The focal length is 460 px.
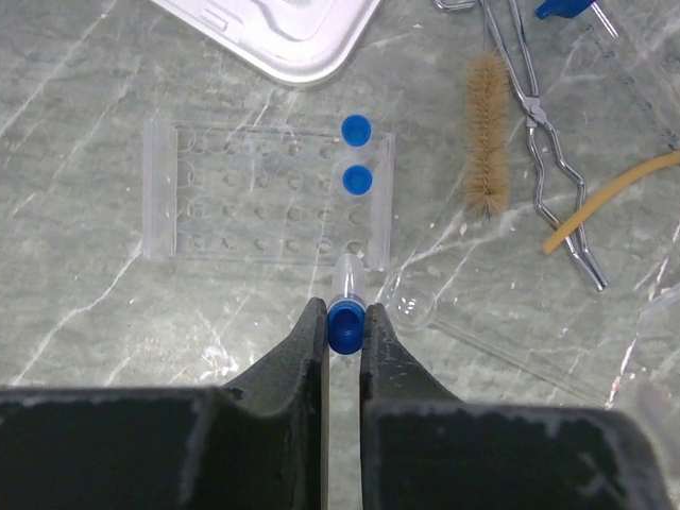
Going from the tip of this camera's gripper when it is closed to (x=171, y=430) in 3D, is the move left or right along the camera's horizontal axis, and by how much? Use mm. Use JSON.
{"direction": "left", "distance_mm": 16}

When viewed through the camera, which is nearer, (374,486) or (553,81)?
(374,486)

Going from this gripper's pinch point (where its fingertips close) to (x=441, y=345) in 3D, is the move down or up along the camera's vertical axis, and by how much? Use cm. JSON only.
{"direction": "down", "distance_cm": 4.0}

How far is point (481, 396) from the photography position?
295mm

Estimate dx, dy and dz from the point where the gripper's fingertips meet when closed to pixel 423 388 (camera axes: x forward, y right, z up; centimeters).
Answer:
(-7.0, 1.0, -0.5)

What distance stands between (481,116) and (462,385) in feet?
0.553

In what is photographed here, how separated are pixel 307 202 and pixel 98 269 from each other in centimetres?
13.4

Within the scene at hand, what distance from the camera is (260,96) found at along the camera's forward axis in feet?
0.913

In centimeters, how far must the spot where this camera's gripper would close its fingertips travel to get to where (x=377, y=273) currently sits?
14.0

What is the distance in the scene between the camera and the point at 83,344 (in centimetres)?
29.3

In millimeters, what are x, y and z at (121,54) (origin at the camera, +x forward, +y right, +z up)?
(277, -127, 117)

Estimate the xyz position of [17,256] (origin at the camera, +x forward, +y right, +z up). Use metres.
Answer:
(0.288, -0.194, -0.001)

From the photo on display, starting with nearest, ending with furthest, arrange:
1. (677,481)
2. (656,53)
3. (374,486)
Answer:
(374,486), (656,53), (677,481)

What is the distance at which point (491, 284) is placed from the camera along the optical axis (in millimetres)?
288

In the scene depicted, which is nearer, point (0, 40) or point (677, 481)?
point (0, 40)

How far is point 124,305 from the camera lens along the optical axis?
0.291 m

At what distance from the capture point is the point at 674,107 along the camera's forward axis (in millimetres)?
276

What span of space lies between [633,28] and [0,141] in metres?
0.390

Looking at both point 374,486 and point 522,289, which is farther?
point 522,289

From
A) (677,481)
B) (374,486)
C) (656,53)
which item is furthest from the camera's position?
(677,481)

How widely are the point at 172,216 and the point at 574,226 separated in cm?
24.5

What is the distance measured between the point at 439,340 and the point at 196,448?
0.273 metres

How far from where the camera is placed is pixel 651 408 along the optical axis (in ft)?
0.967

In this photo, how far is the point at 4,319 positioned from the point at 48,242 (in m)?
0.055

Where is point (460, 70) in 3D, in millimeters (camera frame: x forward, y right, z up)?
(276, 74, 113)

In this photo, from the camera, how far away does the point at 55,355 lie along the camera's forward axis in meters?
0.294

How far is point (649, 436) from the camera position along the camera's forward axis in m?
0.296
